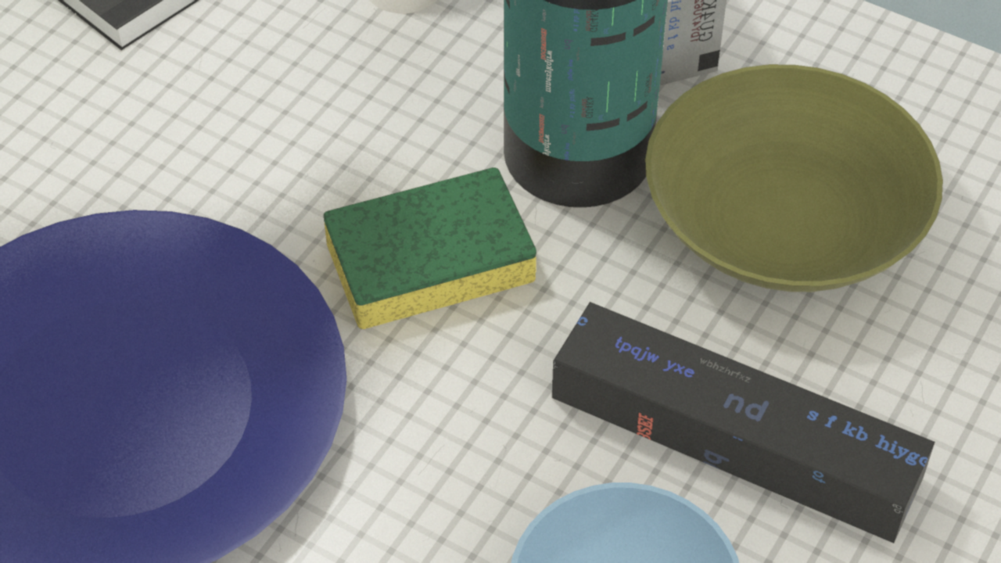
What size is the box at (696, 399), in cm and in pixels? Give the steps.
True span ≈ 19.3 cm
Endpoints: (563, 343), (915, 493)
Span in pixels = sqrt((915 - 563)^2 + (493 - 343)^2) = 383 px
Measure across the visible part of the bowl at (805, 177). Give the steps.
True span ≈ 16.3 cm
Endpoints: (647, 177), (942, 177)
Span in pixels = 942 - 647 = 295 px
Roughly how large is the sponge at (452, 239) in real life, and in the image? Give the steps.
True span ≈ 10.6 cm
Endpoints: (337, 272), (523, 220)
Span in pixels = sqrt((523 - 337)^2 + (272 - 220)^2) = 193 px
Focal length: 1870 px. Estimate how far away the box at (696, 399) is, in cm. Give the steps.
Depth = focal length * true span / span in pixels = 1870 * 19.3 / 383 = 94.2 cm
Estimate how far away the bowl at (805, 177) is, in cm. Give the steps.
Depth = focal length * true span / span in pixels = 1870 * 16.3 / 295 = 103.3 cm
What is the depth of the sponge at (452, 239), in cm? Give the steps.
Depth = focal length * true span / span in pixels = 1870 * 10.6 / 193 = 102.7 cm
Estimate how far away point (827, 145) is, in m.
1.089
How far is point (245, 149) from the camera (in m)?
1.104
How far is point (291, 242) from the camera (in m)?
1.060
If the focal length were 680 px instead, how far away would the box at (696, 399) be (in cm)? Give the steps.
Depth = focal length * true span / span in pixels = 680 * 19.3 / 383 = 34.3 cm
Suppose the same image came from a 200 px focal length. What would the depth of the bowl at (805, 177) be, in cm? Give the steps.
Depth = focal length * true span / span in pixels = 200 * 16.3 / 295 = 11.1 cm
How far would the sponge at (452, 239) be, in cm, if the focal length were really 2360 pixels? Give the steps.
Depth = focal length * true span / span in pixels = 2360 * 10.6 / 193 = 129.6 cm
